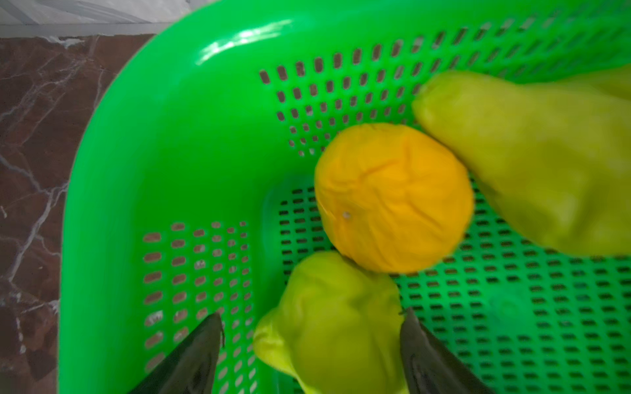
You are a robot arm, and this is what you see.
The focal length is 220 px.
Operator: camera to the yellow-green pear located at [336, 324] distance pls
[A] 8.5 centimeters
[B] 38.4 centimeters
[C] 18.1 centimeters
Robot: A
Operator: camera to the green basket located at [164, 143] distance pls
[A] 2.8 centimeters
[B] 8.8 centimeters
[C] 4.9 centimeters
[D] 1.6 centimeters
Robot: B
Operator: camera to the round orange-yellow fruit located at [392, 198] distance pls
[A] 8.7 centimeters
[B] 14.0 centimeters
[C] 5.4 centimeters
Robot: A
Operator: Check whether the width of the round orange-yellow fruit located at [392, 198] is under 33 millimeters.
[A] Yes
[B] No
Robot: B
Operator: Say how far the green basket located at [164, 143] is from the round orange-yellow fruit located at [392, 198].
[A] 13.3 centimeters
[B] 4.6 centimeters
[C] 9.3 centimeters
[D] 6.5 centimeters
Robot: C
